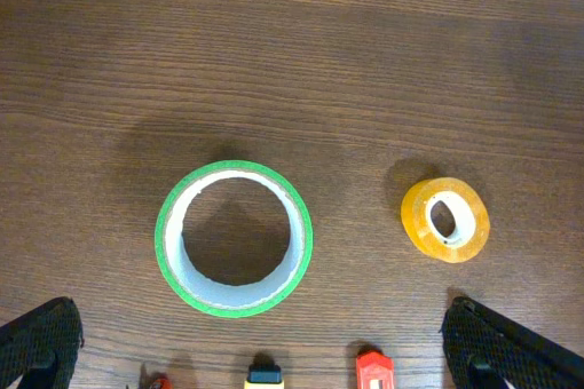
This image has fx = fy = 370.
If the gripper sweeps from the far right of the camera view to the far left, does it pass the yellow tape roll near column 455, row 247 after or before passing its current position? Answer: Before
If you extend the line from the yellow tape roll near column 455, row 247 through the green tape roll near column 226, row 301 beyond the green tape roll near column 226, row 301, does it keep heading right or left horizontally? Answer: Left
